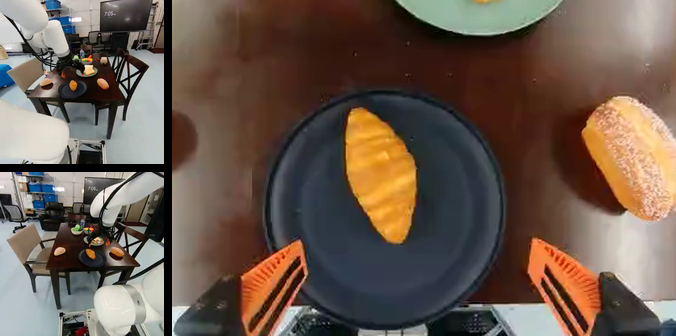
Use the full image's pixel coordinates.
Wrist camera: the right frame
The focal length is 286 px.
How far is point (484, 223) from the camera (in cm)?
32.0
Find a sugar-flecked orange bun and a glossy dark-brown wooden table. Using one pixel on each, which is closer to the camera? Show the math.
Sugar-flecked orange bun: at (636, 156), depth ~ 27.8 cm
Glossy dark-brown wooden table: at (203, 213), depth ~ 31.7 cm
Compare the depths: 27.8 < 31.7
Answer: sugar-flecked orange bun
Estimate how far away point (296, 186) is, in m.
0.31
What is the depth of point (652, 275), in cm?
33.9
